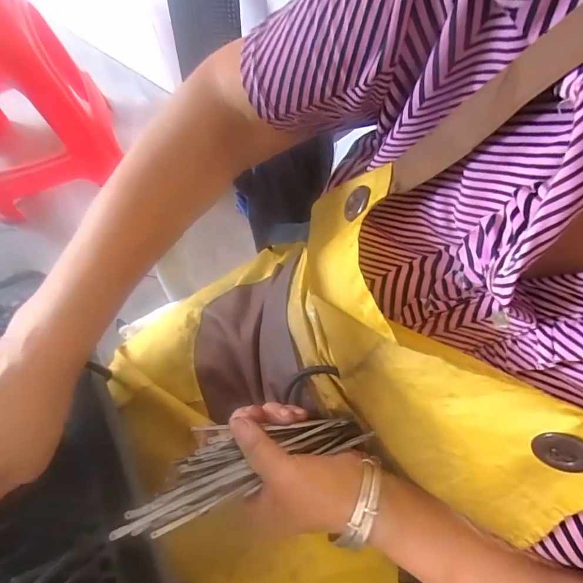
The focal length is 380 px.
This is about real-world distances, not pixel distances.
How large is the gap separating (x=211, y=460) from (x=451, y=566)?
0.16m

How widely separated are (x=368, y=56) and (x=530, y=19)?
0.07 m

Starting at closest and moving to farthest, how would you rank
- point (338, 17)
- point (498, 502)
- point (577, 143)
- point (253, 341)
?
point (577, 143) → point (338, 17) → point (498, 502) → point (253, 341)

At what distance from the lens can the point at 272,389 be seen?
1.096 feet

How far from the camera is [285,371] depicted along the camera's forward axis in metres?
0.32

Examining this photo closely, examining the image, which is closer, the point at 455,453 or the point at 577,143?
the point at 577,143

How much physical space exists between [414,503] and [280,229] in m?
0.27

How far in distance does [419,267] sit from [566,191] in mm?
103

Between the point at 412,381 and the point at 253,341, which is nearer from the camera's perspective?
the point at 412,381

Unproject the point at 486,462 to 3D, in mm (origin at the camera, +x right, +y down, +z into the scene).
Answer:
(107, 94, 209)

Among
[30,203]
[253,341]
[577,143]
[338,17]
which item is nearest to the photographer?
[577,143]

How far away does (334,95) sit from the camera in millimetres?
218

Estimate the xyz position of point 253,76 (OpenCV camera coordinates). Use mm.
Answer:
(-23, -129, 228)

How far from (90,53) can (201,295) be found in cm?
93.4

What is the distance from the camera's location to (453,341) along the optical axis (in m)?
0.23

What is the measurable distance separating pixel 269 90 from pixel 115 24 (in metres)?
1.05

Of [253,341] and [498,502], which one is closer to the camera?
[498,502]

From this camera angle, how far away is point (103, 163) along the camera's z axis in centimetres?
91.0

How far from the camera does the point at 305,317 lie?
322mm

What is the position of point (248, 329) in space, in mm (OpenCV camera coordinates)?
(-42, 38, 379)

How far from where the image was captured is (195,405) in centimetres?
38.4

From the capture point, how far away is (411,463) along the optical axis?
25.7 centimetres

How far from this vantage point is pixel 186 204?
0.907 ft
